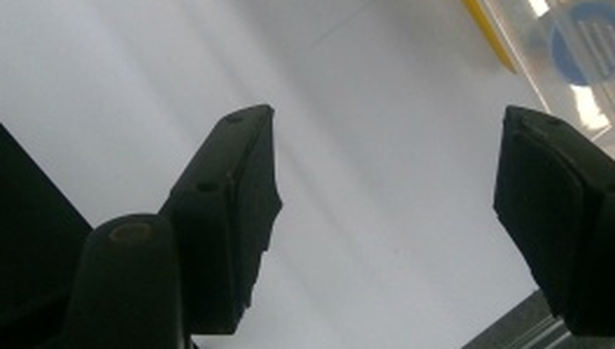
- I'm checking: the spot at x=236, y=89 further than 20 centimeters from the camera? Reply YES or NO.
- YES.
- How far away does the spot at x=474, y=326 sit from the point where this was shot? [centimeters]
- Around 43.6 centimeters.
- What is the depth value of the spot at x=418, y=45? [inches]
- It's about 14.9 inches away.
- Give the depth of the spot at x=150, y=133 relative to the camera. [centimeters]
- It's 38.1 centimeters away.
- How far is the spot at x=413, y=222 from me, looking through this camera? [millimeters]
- About 412 millimeters.
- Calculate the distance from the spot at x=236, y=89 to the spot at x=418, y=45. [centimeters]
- Close to 14.2 centimeters.
